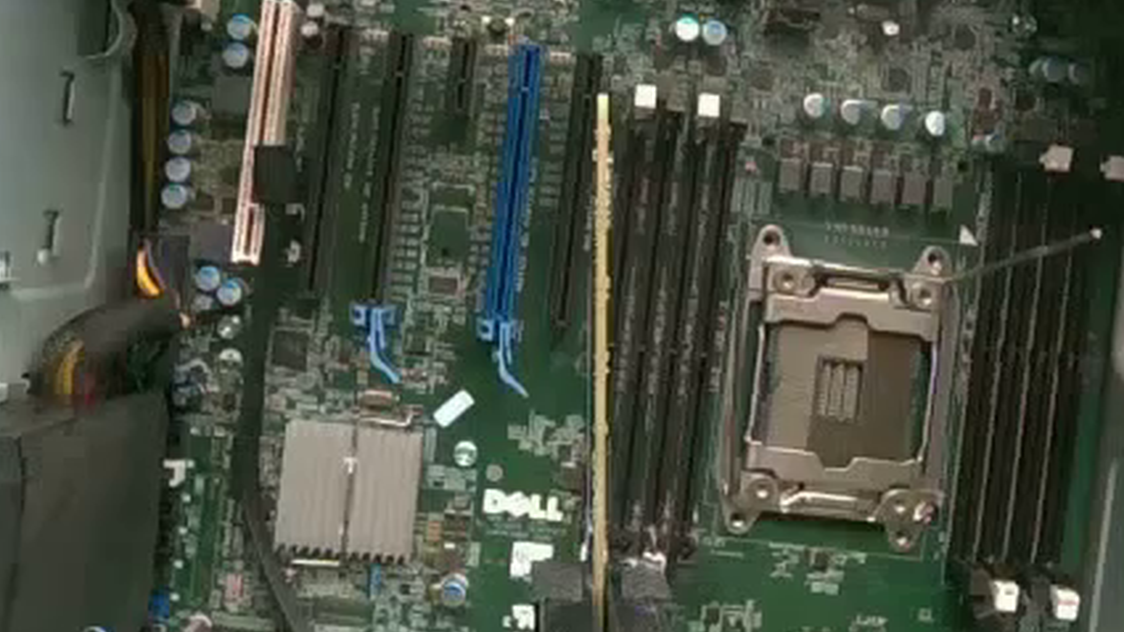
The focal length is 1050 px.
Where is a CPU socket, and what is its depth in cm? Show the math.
Location: (834, 429)
Edges: (828, 516), (849, 268)
Size in pixels = √((849 − 828)² + (516 − 268)²) = 249 px
Actual size ≈ 8.3 cm
Distance from the camera = focal length × actual size ÷ size in pixels = 1050 × 8.3 ÷ 249 = 35.0 cm
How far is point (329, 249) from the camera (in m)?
0.342
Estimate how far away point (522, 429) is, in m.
0.348
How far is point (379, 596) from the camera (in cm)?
34.5
